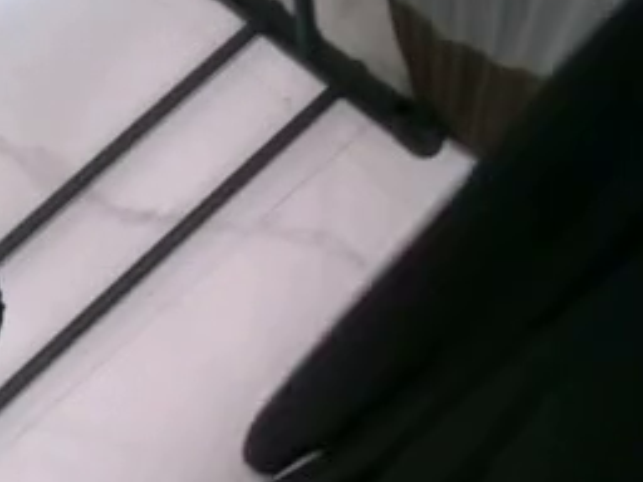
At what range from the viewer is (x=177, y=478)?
2.691 ft

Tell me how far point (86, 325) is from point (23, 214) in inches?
6.97

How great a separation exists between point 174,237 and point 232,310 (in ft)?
0.37

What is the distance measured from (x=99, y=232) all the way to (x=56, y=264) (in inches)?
2.46

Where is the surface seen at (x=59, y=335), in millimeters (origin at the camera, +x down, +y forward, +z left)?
(106, 891, 297)

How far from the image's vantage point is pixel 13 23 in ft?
3.55

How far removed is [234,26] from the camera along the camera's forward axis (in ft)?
3.50

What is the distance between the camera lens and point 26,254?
93.7cm

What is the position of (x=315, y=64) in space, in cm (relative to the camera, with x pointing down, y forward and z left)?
(-20.8, 100.0, 1.2)

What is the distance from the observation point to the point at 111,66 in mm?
1052

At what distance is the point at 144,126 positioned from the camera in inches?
39.42

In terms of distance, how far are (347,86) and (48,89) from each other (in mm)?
383

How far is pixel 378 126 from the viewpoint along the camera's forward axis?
989mm

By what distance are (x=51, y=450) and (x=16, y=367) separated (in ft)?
0.34

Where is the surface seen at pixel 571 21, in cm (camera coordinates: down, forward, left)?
(-18.0, 72.0, -20.4)

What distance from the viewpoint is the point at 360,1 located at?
3.505ft

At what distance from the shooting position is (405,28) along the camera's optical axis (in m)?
0.88

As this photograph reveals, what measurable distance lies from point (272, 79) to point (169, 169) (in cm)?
17.2
